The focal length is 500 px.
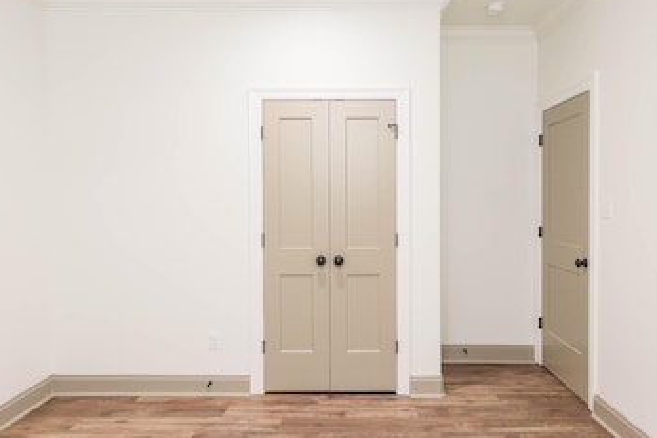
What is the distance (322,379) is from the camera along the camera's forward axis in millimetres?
3547

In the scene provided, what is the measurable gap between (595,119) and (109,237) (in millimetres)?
3330

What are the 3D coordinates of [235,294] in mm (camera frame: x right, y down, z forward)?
(-660, 527, 3525)

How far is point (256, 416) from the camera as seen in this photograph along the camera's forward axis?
3.22 meters

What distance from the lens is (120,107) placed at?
3480mm

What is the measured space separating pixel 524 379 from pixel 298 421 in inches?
70.8

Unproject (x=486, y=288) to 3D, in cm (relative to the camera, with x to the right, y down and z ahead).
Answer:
(130, 57, 422)

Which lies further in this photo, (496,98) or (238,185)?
(496,98)

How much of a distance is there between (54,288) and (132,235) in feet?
2.21

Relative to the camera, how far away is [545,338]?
4049 millimetres

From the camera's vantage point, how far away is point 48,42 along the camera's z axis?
346 centimetres

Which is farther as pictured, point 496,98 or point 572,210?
point 496,98

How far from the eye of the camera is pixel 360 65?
345cm

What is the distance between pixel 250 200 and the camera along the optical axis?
349 cm

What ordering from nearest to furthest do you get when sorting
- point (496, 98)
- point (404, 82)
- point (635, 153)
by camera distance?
point (635, 153), point (404, 82), point (496, 98)

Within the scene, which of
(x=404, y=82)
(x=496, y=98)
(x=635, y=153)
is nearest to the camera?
(x=635, y=153)

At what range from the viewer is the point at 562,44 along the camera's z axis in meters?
3.69

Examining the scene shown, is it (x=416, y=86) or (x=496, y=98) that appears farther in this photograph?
(x=496, y=98)

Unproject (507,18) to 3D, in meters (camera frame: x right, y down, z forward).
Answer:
(1.38, -1.56, 3.92)

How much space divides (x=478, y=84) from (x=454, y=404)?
98.7 inches

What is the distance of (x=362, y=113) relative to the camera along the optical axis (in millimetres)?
3476

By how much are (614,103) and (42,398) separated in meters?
4.16

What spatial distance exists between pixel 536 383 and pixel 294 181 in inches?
90.8
